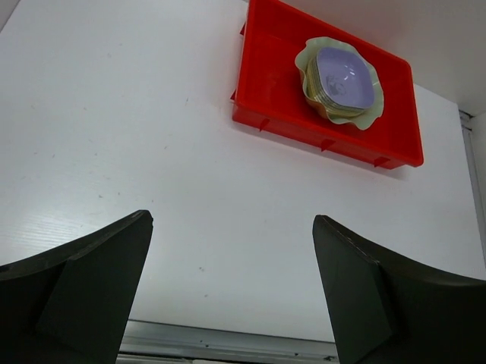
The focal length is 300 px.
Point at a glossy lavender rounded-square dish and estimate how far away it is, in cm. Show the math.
Pixel: (345, 76)
Opposite edges: (339, 50), (351, 107)
Apparent size = √((351 - 339)² + (107 - 50)²) = 58 px
Real size ≈ 13.2 cm
Distance from the camera = focal length × real size / apparent size = 300 × 13.2 / 58 = 68.3 cm
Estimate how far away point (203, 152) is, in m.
0.529
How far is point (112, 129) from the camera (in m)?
0.480
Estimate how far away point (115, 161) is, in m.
0.467
